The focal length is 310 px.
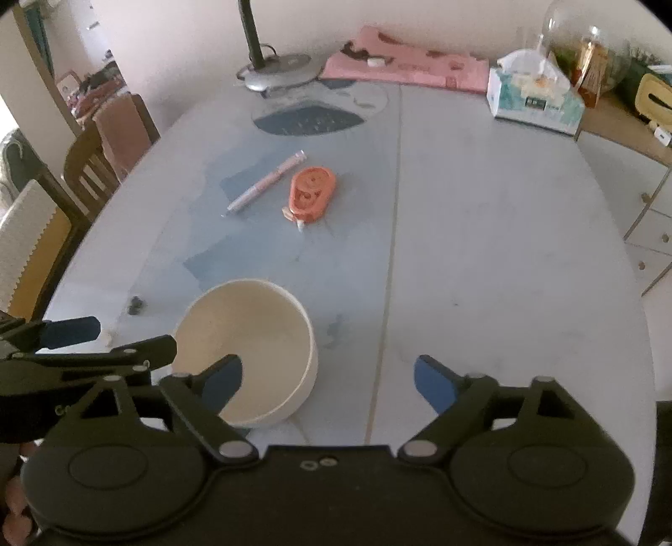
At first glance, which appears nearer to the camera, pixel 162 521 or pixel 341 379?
pixel 162 521

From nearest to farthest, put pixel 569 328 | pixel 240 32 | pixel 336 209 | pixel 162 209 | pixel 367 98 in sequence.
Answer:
pixel 569 328 → pixel 336 209 → pixel 162 209 → pixel 367 98 → pixel 240 32

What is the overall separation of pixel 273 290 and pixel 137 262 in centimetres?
24.0

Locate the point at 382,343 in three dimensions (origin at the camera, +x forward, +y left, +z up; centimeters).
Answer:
(25.9, -4.4, -4.8)

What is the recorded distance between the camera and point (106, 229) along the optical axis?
0.397 metres

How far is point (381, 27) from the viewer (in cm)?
57.9

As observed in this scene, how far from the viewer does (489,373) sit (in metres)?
0.232

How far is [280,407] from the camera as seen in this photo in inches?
7.16

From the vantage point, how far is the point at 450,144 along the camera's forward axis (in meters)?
0.385

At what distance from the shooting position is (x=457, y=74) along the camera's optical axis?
471 millimetres

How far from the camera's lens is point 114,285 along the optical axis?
1.096 ft

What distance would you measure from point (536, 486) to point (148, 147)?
3.871ft

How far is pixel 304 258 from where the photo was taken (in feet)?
1.033

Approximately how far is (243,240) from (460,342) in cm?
24.7

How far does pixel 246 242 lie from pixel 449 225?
0.222 meters

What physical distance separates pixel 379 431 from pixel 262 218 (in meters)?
0.259

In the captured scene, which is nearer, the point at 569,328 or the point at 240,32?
the point at 569,328

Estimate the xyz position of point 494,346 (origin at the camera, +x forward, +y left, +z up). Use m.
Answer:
(0.242, -0.143, -0.052)

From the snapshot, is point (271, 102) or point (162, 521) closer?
point (162, 521)

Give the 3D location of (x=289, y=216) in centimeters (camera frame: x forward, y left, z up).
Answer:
(33.8, 4.6, 7.8)

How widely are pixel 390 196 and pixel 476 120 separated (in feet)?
0.807

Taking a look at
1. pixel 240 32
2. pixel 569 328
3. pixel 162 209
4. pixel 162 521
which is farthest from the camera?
pixel 240 32

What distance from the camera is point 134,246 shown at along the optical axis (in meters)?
0.365
